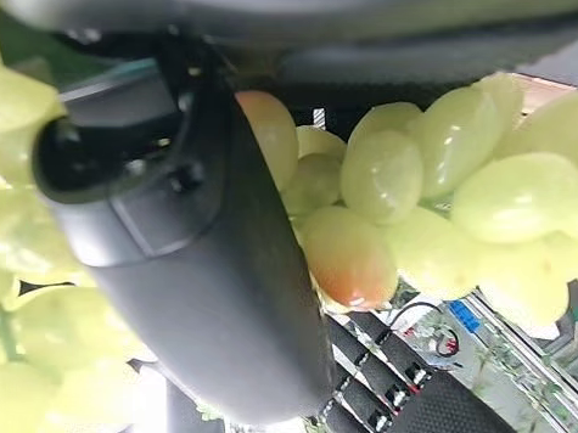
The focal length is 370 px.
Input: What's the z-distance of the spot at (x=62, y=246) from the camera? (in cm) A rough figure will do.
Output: It's about 9cm away.
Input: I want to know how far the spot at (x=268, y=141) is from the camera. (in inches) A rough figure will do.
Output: It's about 4in away.
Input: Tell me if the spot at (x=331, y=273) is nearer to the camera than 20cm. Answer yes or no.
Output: yes
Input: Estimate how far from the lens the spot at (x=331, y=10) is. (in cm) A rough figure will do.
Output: It's roughly 5cm from the lens.
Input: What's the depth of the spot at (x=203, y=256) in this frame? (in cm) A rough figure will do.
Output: Its depth is about 6cm.
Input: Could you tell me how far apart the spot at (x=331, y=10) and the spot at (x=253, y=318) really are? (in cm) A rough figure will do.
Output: That's roughly 6cm.
